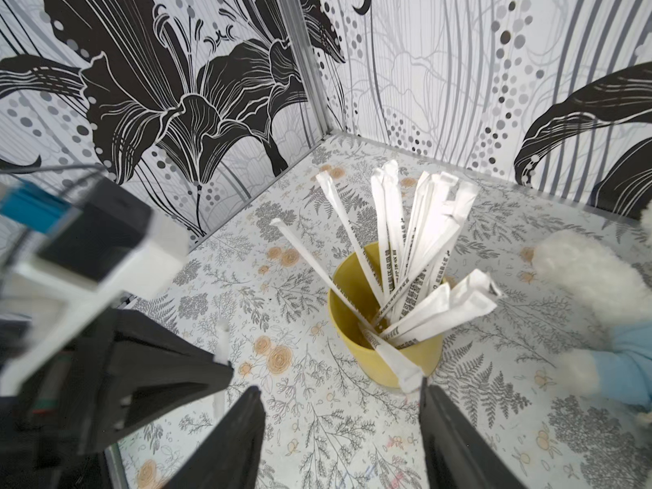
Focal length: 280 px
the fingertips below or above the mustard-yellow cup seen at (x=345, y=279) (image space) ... Below.
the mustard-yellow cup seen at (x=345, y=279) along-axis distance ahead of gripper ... 0.195 m.
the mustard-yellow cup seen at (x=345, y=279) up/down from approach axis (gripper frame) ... Down: 0.083 m.
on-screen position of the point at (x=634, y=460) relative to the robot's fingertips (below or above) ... Below.
